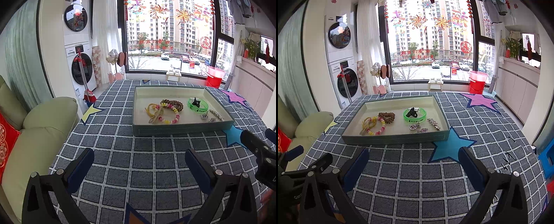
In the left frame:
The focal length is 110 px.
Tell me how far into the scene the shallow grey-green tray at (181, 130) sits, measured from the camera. 231mm
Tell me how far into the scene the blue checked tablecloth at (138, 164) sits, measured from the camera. 185mm
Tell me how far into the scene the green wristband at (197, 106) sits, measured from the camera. 316mm
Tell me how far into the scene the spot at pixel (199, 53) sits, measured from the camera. 1623mm
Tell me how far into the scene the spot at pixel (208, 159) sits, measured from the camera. 175mm
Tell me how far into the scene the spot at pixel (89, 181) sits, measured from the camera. 152mm
